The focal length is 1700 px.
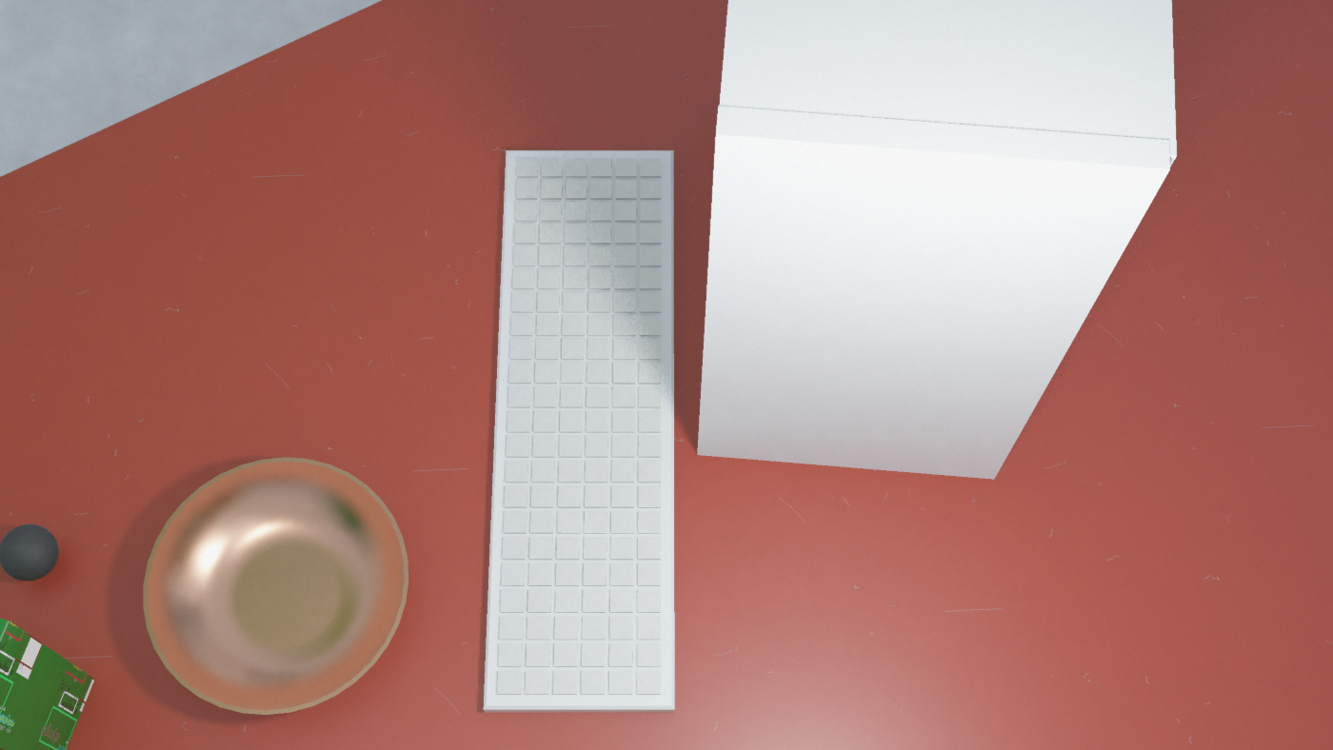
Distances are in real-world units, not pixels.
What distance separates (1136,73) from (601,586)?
540 mm

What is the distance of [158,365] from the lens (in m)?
1.263

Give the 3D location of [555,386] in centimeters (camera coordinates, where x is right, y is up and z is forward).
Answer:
(-8.1, -0.9, 123.9)

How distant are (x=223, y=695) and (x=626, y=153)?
0.501 metres

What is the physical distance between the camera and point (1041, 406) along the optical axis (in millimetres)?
1252

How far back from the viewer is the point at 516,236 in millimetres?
1285

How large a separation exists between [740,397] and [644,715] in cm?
23.2

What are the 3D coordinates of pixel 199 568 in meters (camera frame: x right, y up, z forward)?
(-0.328, -0.136, 1.192)

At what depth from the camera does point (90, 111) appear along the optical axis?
80.47 inches

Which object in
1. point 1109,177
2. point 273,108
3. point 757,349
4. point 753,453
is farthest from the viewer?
point 273,108

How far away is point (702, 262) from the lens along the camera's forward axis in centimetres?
129.6

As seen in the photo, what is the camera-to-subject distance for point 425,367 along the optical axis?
1263mm

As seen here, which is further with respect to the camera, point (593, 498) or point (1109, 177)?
point (593, 498)

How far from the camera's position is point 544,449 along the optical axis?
4.005 feet

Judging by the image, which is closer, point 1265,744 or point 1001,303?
point 1001,303

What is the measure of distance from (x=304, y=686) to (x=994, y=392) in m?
0.504

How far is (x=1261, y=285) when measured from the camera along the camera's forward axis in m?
1.290
